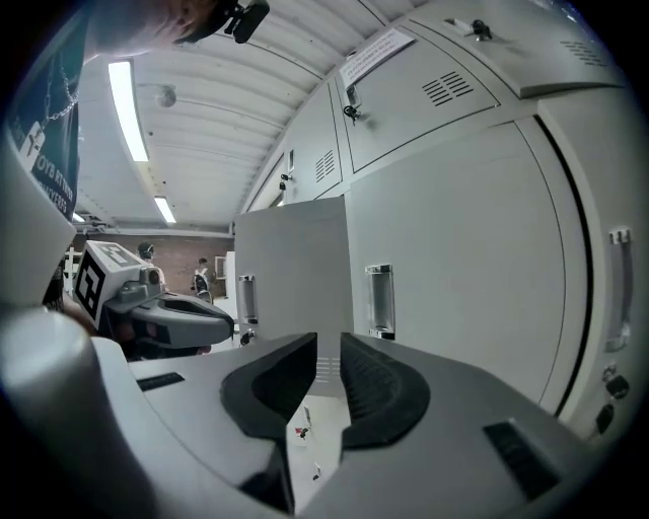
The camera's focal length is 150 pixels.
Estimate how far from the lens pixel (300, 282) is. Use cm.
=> 29.2 cm
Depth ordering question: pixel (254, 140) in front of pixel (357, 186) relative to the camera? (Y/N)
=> N
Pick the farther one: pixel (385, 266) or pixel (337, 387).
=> Pixel (337, 387)
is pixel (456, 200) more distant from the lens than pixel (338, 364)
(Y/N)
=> N
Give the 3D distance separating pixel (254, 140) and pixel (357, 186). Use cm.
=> 223.8 cm
